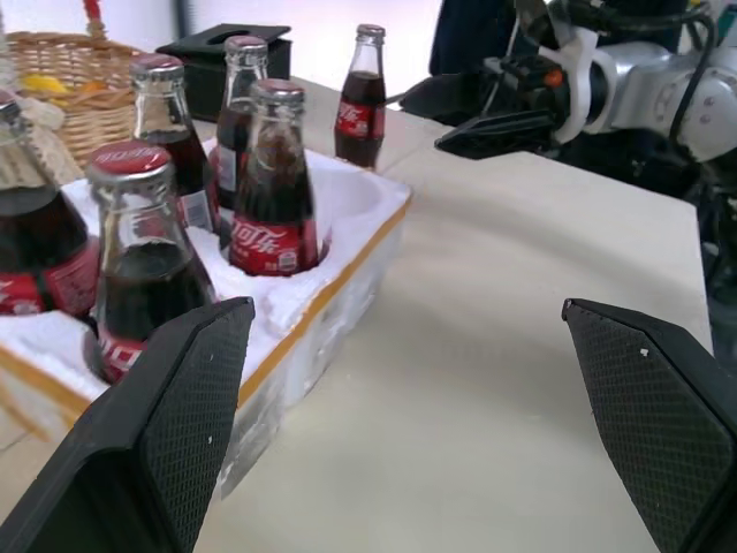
Query: What distance separates the spot at pixel (123, 97) from the camera, in inches? Tell me briefly.
Result: Somewhere near 16.8 inches.
Query: So how far away from us is the spot at pixel (481, 302) in this picture, in inches? Tell me briefly.
Result: About 16.3 inches from the camera.
Query: Depth reading at the spot at pixel (264, 112), in inches? Tell me briefly.
Result: About 9.1 inches.
Query: If I'm looking through this camera, how far away is the spot at pixel (424, 416), in inches? Tell me briefly.
Result: About 12.4 inches from the camera.
Query: Quick one: depth of the spot at pixel (139, 379), in inches? Tell me briefly.
Result: Somewhere near 2.6 inches.
Query: Please tell me the depth of the spot at pixel (57, 186) as seen from the camera. Measure in inches. Tell me briefly.
Result: It's about 8.6 inches away.
Query: Guess how far the spot at pixel (703, 493) is from the lens. Measure in inches. Tell me briefly.
Result: 2.4 inches, roughly.
Query: how far apart the spot at pixel (139, 379) and the spot at pixel (264, 112)
Measure in inches. Tell me briefly.
Result: Around 7.7 inches.
